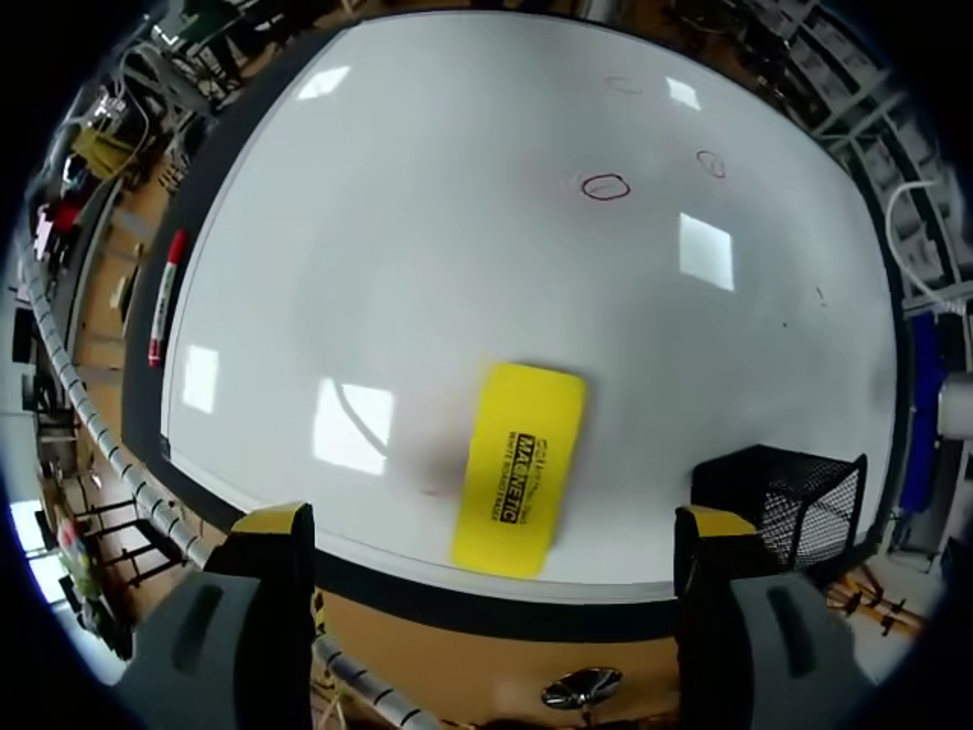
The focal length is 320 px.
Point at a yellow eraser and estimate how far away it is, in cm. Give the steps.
Pixel: (528, 418)
Edges: (468, 460), (564, 482)
Span in the image = sqrt((564 - 468)^2 + (482 - 460)^2) = 98 px
Actual span ≈ 4.8 cm
Distance from the camera = focal length * actual span / span in the image = 320 * 4.8 / 98 = 15.7 cm
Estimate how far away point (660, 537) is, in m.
0.17
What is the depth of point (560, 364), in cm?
17.7
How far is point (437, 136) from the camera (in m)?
0.19
